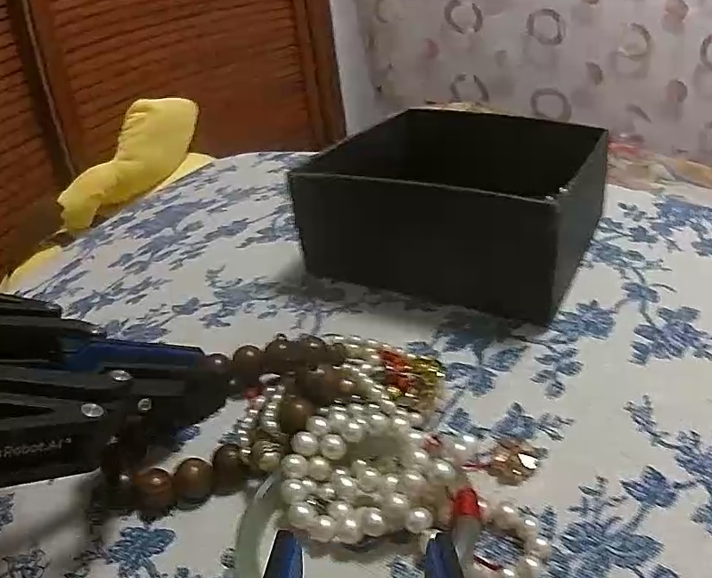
Q1. What depth would a depth sensor at the camera report for the point at column 25, row 28?
[A] 0.385 metres [B] 0.718 metres [C] 2.507 metres [D] 1.342 metres
A1. [B] 0.718 metres

Q2. Need the closer of the point at column 151, row 169 and the point at column 107, row 511 to the camera.
[A] the point at column 151, row 169 [B] the point at column 107, row 511
A2. [B] the point at column 107, row 511

Q3. please estimate depth for the point at column 348, row 264
[A] 0.398 metres [B] 0.177 metres [C] 0.597 metres [D] 0.265 metres
A3. [D] 0.265 metres

Q4. From the camera, how far is the point at column 561, row 326?
[A] 0.409 metres [B] 0.222 metres
A4. [B] 0.222 metres

Q5. Are the camera and the point at column 167, row 447 separated by more than 0.38 metres?
[A] Yes [B] No
A5. [B] No

Q6. What distance is the point at column 582, row 376 from the camera at?
[A] 0.355 metres [B] 0.194 metres
A6. [B] 0.194 metres

